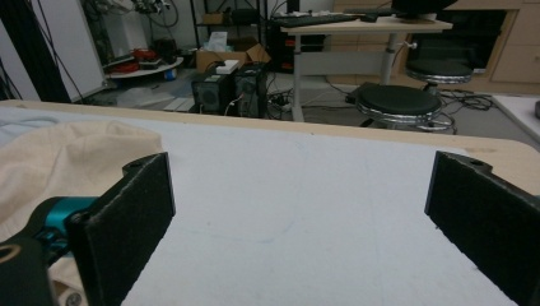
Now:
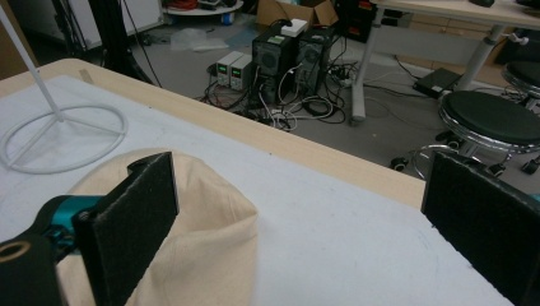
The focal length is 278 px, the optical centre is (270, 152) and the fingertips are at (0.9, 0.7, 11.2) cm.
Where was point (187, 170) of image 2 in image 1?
[107, 124]
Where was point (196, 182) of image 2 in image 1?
[114, 129]
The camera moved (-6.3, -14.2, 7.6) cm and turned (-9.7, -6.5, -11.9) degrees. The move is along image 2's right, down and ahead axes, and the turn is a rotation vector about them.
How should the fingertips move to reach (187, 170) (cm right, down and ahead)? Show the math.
Same point in image 1: (107, 124)
Lens distortion: small
With the camera's turn undone = (107, 124) rotated by (9.7, 6.5, 11.9) degrees = (155, 49)
Parallax in y = 49 - 170 = -121 px
Pixels from centre = 49 - 152 = -103 px
Depth = (focal length * move down - pixels from centre * move ahead) / parallax = (278 * (-14.2) - (-103) * 7.6) / (-121) = (-3947.6 - (-782.8)) / (-121) = -3164.8 / (-121) = 26.2 cm
Right of the camera = (x - centre x) * depth / focal length = (187 - 270) * 26.2 / 278 = -7.8 cm
Down from the camera = (y - centre y) * depth / focal length = (170 - 152) * 26.2 / 278 = 1.7 cm
Offset = (right, down, depth) - fingertips = (-7.8, 1.7, 26.2) - (0.9, 0.7, 11.2) = (-8.7, 1.0, 15.0) cm
Between the fingers? no
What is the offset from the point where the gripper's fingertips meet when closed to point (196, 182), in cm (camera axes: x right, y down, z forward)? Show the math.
Same point in image 1: (114, 129)
Lens distortion: small
With the camera's turn undone = (114, 129) rotated by (9.7, 6.5, 11.9) degrees = (161, 55)
Parallax in y = 55 - 182 = -127 px
Pixels from centre = 55 - 152 = -97 px
Depth = (focal length * move down - pixels from centre * move ahead) / parallax = (278 * (-14.2) - (-97) * 7.6) / (-127) = (-3947.6 - (-737.2)) / (-127) = -3210.4 / (-127) = 25.3 cm
Right of the camera = (x - centre x) * depth / focal length = (196 - 270) * 25.3 / 278 = -6.7 cm
Down from the camera = (y - centre y) * depth / focal length = (182 - 152) * 25.3 / 278 = 2.7 cm
Offset = (right, down, depth) - fingertips = (-6.7, 2.7, 25.3) - (0.9, 0.7, 11.2) = (-7.6, 2.0, 14.1) cm
Between the fingers? no
